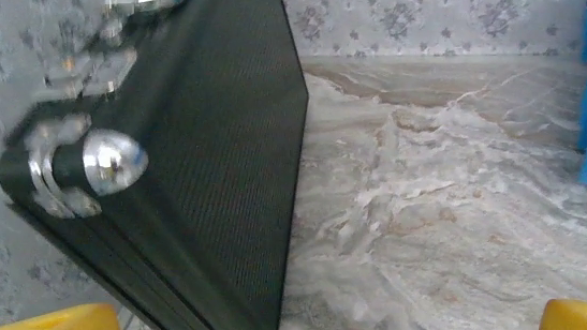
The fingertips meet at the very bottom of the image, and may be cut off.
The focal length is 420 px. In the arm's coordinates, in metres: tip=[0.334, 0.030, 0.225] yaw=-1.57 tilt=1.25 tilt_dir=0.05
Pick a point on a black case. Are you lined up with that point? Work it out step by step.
Black case: pixel (188, 244)
Going straight down, the gripper lands: below the picture
Gap right in the picture ≈ -0.071 m
Gap up in the picture ≈ 0.067 m
Picture right, in the arm's axes = (cos(yaw), sin(yaw)) = (cos(-1.57), sin(-1.57)) = (0.001, -1.000)
Picture up, in the arm's axes = (-sin(yaw), cos(yaw)) = (1.000, 0.001)
Move = gap right · picture right + gap up · picture up = -0.071 · (0.001, -1.000) + 0.067 · (1.000, 0.001) = (0.067, 0.071) m
Target = tip + move = (0.334, 0.030) + (0.067, 0.071) = (0.401, 0.101) m
Length of the move = √(0.067² + 0.071²) = 0.098 m
Lined up (within 0.02 m)? 0.098 ≥ 0.02, so no
